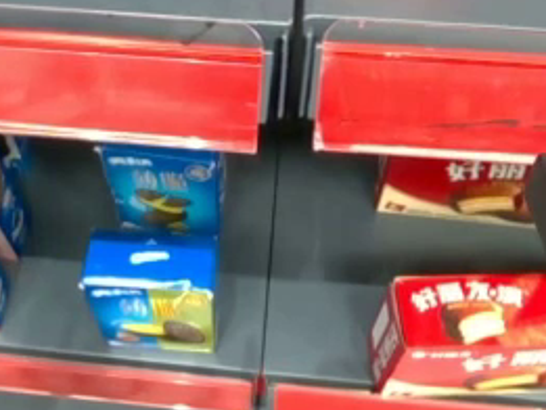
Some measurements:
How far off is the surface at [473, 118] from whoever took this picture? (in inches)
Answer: 10.8
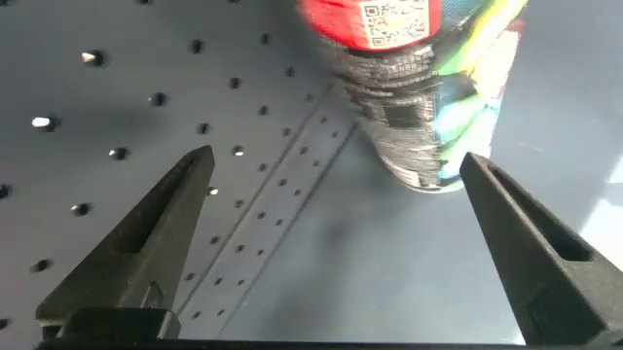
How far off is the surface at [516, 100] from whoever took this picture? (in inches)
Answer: 8.7
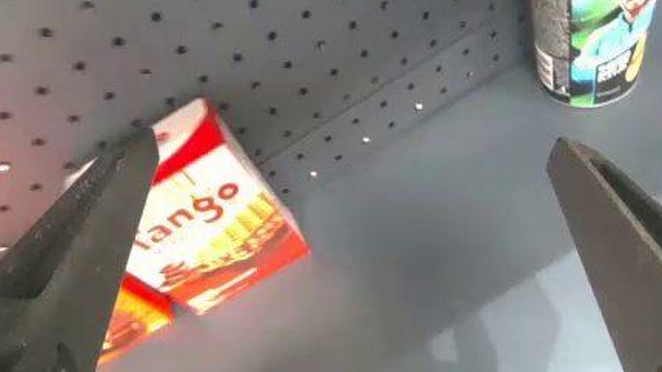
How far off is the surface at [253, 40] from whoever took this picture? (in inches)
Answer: 12.3
